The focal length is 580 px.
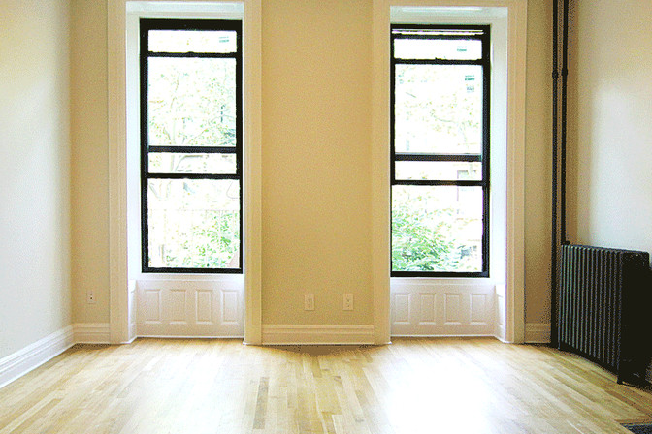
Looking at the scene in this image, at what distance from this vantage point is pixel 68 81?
452cm

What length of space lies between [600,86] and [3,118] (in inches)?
162

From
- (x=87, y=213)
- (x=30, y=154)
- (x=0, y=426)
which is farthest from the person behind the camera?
(x=87, y=213)

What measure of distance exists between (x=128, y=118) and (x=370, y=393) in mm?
2888

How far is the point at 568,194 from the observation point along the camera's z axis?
4800 mm

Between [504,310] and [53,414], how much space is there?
11.5 feet

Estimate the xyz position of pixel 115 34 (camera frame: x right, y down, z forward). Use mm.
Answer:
(-1693, -1473, 4552)

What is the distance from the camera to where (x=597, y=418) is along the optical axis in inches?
120

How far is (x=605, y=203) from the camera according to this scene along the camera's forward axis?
4.27m

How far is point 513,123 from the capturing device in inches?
188

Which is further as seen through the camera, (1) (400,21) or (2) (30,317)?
(1) (400,21)

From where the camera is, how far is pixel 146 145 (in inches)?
195

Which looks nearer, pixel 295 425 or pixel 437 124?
pixel 295 425

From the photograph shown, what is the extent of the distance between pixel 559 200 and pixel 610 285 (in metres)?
1.18

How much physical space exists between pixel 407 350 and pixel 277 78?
7.85 ft

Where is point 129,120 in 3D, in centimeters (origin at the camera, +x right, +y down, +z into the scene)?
(-162, -79, 467)

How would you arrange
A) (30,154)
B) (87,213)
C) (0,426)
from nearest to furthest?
(0,426) → (30,154) → (87,213)

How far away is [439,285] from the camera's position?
5.07 m

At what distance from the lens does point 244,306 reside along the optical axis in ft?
15.4

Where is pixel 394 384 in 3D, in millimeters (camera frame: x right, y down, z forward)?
(419, 1032, 3621)

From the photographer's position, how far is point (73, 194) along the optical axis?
460 centimetres

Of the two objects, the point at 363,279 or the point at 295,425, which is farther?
the point at 363,279

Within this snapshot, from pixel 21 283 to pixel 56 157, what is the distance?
106cm
